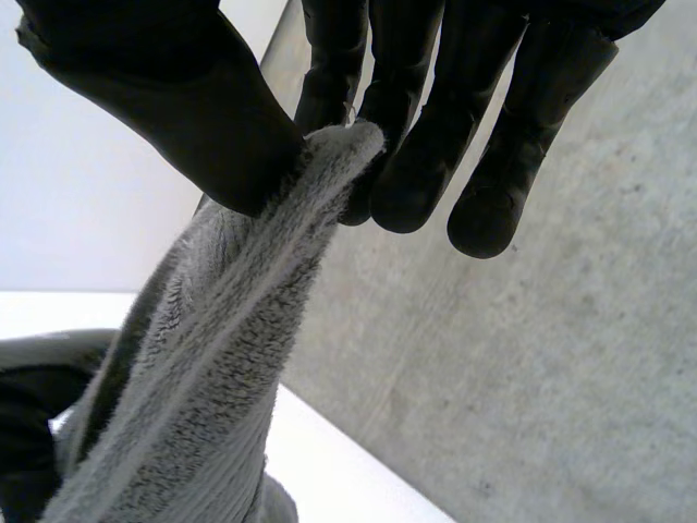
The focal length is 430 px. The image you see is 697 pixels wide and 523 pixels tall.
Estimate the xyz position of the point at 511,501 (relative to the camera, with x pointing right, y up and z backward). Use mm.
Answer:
(253, -369, -644)

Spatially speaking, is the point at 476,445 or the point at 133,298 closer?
the point at 476,445

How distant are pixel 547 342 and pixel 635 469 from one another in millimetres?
196

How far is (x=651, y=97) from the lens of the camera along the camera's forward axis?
60.8 cm

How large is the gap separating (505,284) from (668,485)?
1.086 ft

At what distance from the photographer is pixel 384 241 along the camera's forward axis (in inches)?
30.45

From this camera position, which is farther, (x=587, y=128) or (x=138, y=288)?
(x=138, y=288)

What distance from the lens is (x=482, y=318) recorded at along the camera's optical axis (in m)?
0.686

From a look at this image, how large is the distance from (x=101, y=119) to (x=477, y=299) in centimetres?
69.0

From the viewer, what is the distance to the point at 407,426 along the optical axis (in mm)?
725

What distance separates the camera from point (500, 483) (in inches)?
25.71

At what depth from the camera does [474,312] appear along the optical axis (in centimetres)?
69.3

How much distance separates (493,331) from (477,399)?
4.35 inches

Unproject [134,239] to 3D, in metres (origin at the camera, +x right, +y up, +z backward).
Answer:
(-0.429, 0.038, -0.873)

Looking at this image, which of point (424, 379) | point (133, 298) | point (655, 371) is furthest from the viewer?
point (133, 298)

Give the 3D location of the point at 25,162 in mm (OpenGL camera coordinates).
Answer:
(-491, 146, -654)

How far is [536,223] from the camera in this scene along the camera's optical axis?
663 millimetres

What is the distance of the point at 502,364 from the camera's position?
667mm

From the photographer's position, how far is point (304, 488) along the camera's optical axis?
2.004ft

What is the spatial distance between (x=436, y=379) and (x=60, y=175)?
708 millimetres

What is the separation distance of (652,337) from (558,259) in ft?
0.521

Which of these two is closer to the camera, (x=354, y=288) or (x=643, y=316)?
(x=643, y=316)

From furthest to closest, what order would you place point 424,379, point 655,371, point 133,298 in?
point 133,298 → point 424,379 → point 655,371
